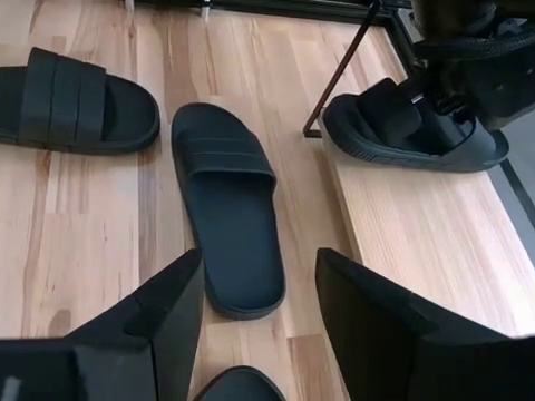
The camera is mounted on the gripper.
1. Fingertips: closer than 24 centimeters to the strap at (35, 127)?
No.
